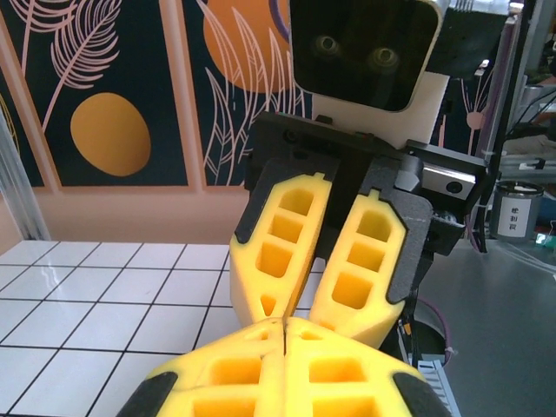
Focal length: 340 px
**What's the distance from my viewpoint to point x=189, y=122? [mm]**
about 704mm

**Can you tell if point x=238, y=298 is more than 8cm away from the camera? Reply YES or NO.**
YES

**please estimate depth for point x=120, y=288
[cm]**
about 62.0cm

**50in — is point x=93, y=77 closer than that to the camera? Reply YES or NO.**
YES

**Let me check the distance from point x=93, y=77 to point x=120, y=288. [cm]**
about 42.1cm

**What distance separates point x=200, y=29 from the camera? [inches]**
about 24.6in

